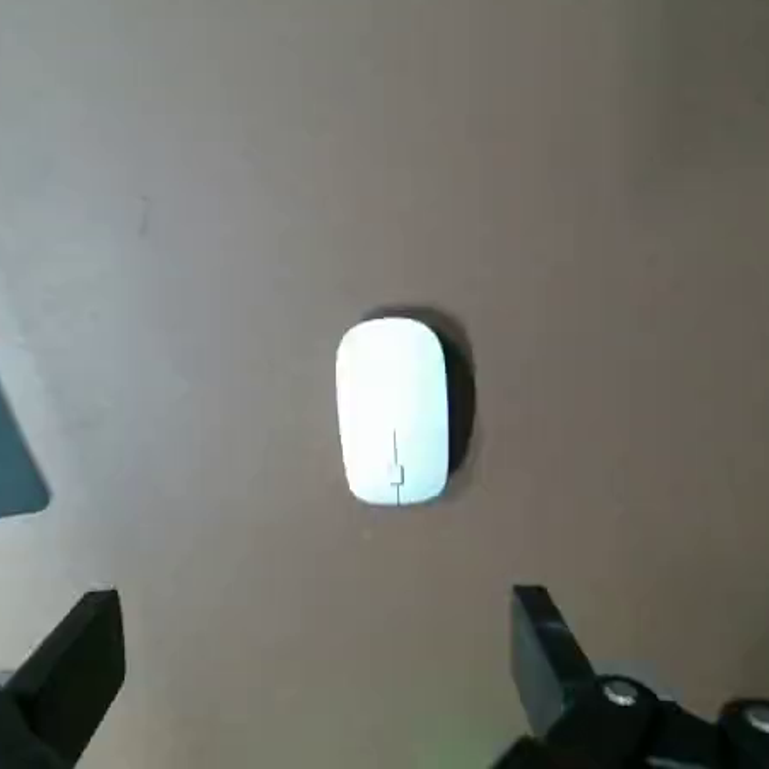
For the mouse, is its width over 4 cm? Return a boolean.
true

